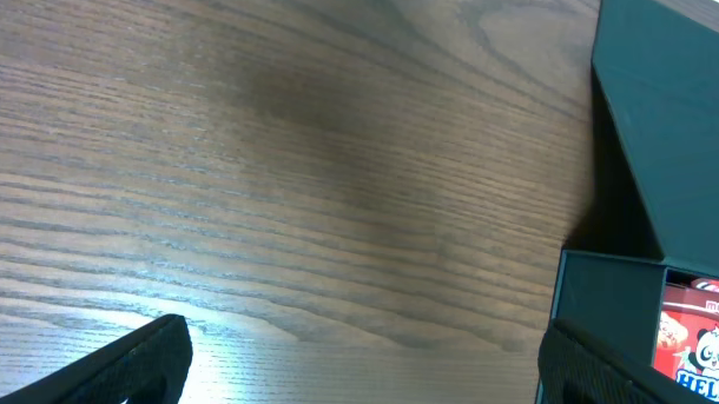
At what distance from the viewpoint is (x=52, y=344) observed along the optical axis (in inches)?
8.38

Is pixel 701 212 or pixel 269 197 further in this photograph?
pixel 701 212

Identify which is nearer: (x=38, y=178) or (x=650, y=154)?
(x=38, y=178)

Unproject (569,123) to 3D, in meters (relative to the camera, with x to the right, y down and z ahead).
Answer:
(0.177, -0.066, 0.318)

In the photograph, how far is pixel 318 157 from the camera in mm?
256

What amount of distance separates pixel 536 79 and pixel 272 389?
0.304m

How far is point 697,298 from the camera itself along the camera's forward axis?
0.786ft

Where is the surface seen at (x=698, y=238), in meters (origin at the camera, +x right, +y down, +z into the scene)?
(0.234, 0.025, 0.259)

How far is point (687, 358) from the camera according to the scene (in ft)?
0.778

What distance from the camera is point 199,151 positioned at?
235 mm

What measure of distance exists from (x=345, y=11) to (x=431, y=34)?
0.066m

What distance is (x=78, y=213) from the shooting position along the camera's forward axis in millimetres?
217

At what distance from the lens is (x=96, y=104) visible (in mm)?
219

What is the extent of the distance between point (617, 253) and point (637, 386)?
26.3 centimetres

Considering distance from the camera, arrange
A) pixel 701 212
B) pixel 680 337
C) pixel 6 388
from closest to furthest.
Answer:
pixel 6 388
pixel 680 337
pixel 701 212

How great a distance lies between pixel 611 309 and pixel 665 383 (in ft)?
0.796

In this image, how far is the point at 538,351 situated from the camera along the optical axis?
308 mm

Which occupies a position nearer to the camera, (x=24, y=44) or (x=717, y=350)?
(x=24, y=44)

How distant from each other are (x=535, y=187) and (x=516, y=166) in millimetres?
25

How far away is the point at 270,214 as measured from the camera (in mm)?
247

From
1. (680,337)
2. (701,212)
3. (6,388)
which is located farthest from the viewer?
(701,212)

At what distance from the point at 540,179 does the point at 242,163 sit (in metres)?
0.231

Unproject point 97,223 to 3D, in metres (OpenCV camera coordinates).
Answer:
(-0.151, 0.012, 0.219)
